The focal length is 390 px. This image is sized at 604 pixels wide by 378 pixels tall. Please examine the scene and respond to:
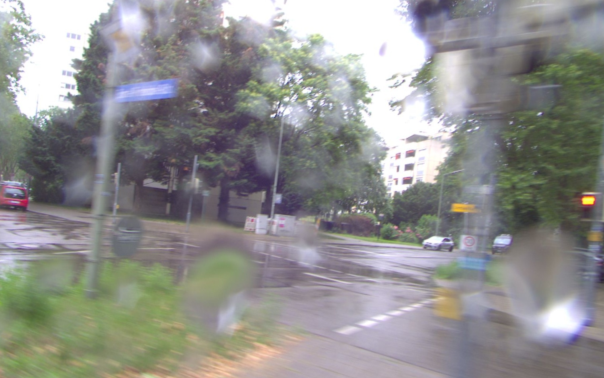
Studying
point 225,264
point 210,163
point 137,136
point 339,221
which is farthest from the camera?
point 339,221

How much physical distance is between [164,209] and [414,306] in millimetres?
38279

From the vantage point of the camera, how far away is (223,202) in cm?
3453

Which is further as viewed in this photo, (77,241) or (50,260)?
(77,241)

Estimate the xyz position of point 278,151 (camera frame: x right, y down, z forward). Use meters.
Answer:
(-1.75, -2.62, 28.98)

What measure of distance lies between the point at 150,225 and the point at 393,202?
51.9m

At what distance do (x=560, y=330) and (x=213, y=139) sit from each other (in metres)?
24.7

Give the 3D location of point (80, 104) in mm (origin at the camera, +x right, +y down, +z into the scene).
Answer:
(-16579, -6105, 28870)

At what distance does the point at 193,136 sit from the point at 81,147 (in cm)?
1325

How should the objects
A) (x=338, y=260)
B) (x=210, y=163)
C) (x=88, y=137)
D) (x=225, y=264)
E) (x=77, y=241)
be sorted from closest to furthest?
(x=225, y=264) → (x=77, y=241) → (x=338, y=260) → (x=210, y=163) → (x=88, y=137)

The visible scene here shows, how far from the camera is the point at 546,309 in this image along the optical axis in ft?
34.3

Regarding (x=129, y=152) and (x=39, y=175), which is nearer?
(x=129, y=152)

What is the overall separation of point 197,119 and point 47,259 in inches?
869

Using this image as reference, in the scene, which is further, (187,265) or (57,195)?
(57,195)

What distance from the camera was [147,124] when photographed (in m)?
26.9

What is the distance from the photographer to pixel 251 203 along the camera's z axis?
4353cm

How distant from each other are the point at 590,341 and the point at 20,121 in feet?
301

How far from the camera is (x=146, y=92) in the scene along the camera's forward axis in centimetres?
445

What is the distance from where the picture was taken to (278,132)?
28954 millimetres

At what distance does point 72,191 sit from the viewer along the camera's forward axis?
35.3m

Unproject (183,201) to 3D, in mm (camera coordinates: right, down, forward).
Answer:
(-11208, 1105, 36513)

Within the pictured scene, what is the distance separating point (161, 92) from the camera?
428cm

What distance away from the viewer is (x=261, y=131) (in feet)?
94.6
